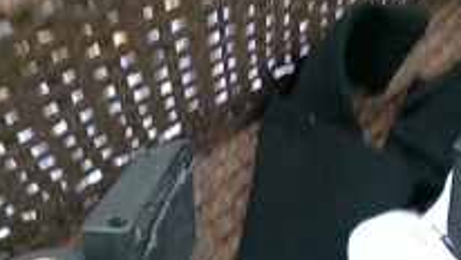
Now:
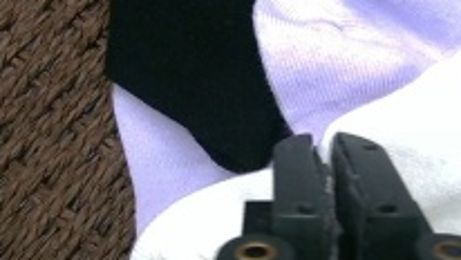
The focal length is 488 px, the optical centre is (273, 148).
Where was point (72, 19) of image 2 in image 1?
[214, 218]
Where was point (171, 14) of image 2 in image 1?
[288, 230]
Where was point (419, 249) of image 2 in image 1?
on the gripper
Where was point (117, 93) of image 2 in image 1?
out of view
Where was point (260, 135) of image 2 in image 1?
out of view
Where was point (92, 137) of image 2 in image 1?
out of view
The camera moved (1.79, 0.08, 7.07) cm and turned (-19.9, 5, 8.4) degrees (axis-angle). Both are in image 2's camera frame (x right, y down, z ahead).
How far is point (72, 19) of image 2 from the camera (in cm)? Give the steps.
Match in image 1: (214, 218)
Lens distortion: small
Corrected for the turn = (214, 218) rotated by (19.9, -5, -8.4) degrees = (168, 58)
Disparity in x = 168 - 72 = 96 px
Pixels from centre = 168 - 273 = -105 px
Depth = (focal length * move right - pixels from centre * move ahead) / disparity = (488 * 1.79 - (-105) * 7.07) / 96 = (873.52 - (-742.35)) / 96 = 1615.87 / 96 = 16.8 cm
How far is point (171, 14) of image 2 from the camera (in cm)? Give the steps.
Match in image 1: (288, 230)
Lens distortion: small
Corrected for the turn = (288, 230) rotated by (19.9, -5, -8.4) degrees = (244, 59)
Disparity in x = 244 - 171 = 73 px
Pixels from centre = 244 - 273 = -29 px
Depth = (focal length * move right - pixels from centre * move ahead) / disparity = (488 * 1.79 - (-29) * 7.07) / 73 = (873.52 - (-205.03)) / 73 = 1078.55 / 73 = 14.8 cm
